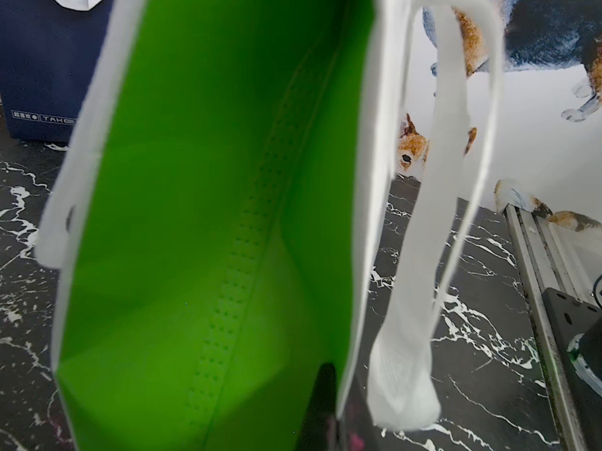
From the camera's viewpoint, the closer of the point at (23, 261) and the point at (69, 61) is the point at (23, 261).
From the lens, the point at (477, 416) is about 252 mm away.
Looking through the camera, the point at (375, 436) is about 70 mm away.
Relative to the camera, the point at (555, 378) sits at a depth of 289 mm.
